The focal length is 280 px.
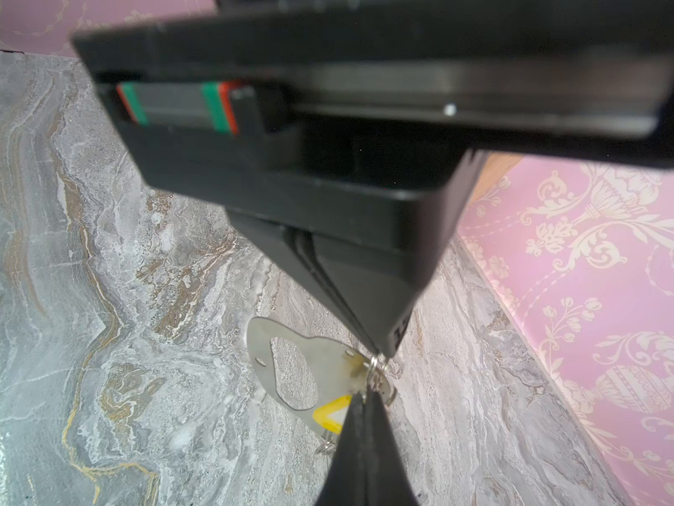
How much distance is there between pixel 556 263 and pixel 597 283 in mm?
67

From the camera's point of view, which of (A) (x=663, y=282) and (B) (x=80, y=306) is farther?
(A) (x=663, y=282)

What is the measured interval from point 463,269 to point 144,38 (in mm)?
622

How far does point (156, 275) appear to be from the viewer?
0.362 m

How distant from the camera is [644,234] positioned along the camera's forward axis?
1.286ft

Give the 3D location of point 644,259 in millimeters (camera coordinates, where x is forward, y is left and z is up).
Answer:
(398, -482, -9)

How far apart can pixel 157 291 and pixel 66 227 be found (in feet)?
0.384

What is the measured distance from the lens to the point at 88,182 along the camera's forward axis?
0.383 metres

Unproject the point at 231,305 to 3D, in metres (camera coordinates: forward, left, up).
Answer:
(0.377, 0.132, -0.062)

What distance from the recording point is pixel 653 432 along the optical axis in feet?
1.448

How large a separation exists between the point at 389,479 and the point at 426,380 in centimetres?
41.3

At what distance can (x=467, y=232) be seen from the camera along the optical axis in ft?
2.097

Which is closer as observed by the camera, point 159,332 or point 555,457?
point 159,332

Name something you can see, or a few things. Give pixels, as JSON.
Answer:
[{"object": "yellow tag", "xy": [325, 415]}]

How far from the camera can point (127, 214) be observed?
0.382 metres

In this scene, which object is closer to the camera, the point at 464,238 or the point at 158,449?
the point at 158,449

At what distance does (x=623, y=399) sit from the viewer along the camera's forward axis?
1.524 ft

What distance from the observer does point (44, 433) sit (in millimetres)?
274
